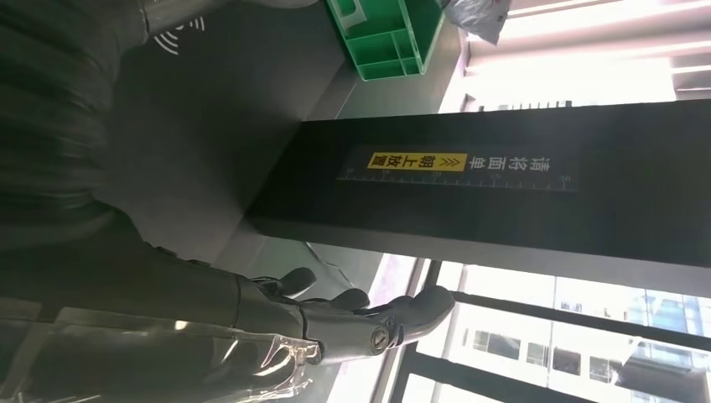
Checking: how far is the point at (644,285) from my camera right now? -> Roughly 0.220 m.
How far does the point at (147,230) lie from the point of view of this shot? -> It's 0.298 m away.
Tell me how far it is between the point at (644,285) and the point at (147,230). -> Somewhere around 0.361 m.
